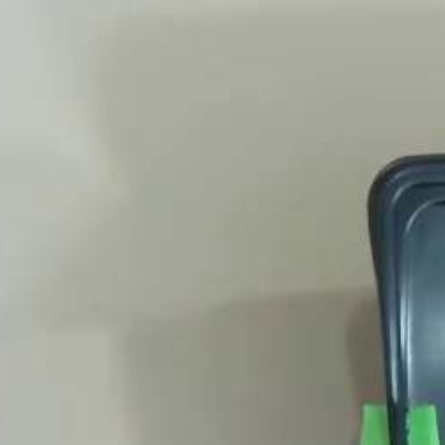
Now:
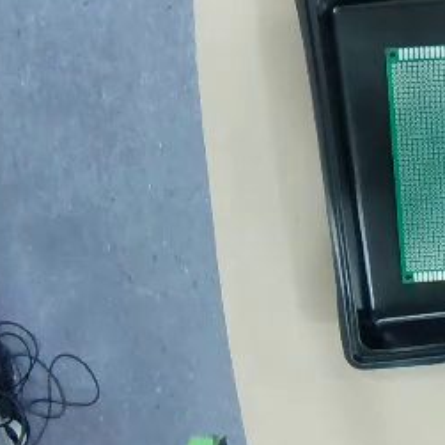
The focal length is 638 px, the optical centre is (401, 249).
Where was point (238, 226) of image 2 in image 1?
out of view
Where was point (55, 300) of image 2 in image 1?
out of view
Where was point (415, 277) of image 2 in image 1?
out of view
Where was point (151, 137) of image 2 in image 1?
out of view
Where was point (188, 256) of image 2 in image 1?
out of view
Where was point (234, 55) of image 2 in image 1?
out of view
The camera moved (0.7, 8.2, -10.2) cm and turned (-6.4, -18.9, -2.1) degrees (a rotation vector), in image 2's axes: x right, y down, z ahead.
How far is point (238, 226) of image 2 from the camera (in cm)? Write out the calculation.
Same point in image 1: out of view, so can't triangulate
Estimated depth ≈ 32.9 cm
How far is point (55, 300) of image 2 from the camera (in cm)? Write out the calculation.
Same point in image 1: out of view, so can't triangulate
Estimated depth ≈ 130.5 cm
